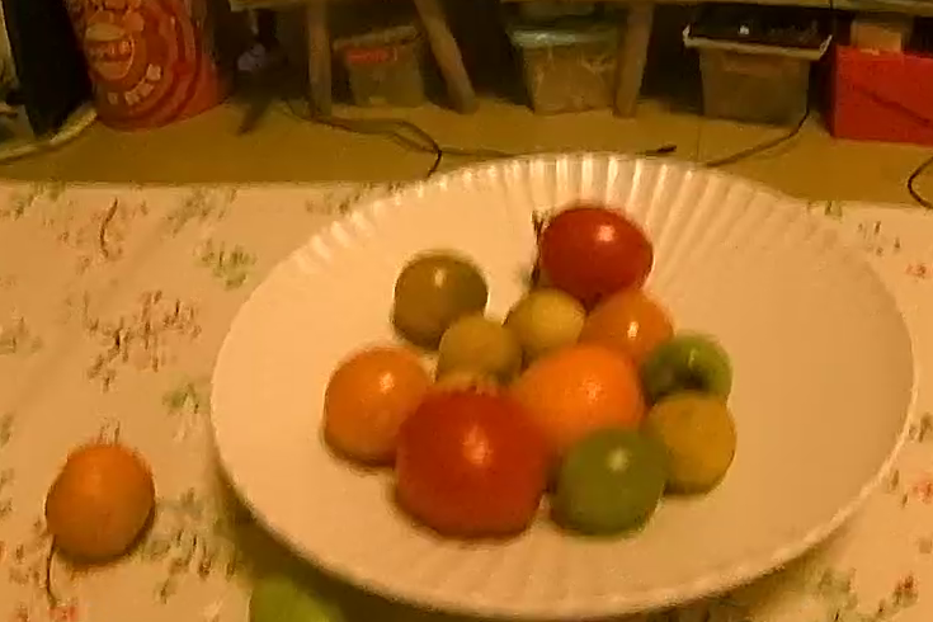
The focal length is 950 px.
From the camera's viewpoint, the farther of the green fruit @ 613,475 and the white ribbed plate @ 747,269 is the white ribbed plate.
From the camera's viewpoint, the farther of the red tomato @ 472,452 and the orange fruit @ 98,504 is the orange fruit.
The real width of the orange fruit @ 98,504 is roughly 3.2 cm.
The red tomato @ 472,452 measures 3.9 cm across.
